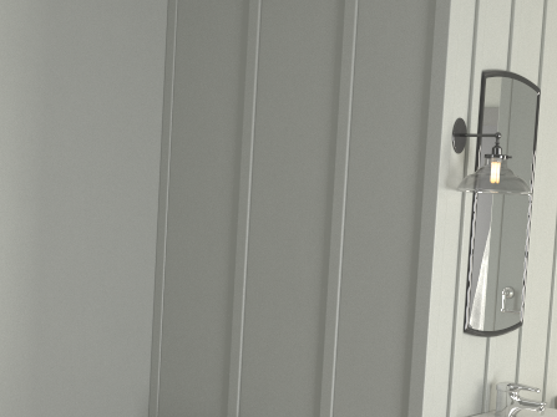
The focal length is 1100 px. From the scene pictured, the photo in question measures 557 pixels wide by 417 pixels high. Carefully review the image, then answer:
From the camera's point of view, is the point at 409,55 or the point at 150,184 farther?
the point at 150,184

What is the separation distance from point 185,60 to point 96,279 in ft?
2.80

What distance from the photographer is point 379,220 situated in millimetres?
3493

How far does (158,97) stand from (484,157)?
1.23m

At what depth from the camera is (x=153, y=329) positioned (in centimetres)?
409

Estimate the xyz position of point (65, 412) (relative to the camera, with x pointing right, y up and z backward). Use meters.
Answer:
(-0.73, -0.70, -3.77)

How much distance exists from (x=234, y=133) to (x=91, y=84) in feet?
1.68

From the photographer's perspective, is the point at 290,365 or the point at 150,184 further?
the point at 150,184

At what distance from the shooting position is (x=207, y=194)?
395 cm

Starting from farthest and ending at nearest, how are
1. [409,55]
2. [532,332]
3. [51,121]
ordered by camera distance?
[532,332] → [51,121] → [409,55]

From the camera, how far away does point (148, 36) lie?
13.2 ft

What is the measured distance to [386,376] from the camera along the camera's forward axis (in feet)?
11.3

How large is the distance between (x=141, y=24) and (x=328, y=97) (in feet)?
2.60

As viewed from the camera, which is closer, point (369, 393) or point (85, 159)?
point (369, 393)

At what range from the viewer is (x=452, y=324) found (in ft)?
11.4

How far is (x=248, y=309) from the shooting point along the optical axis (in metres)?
3.81

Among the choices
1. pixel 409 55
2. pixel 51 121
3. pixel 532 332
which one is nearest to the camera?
pixel 409 55

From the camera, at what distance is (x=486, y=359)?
368cm

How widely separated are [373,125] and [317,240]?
1.40ft

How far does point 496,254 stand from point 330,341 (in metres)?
0.63

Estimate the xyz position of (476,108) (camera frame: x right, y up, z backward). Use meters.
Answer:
(0.63, 0.31, -3.51)

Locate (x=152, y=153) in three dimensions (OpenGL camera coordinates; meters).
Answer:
(-0.46, 0.20, -4.06)

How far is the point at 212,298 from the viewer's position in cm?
392
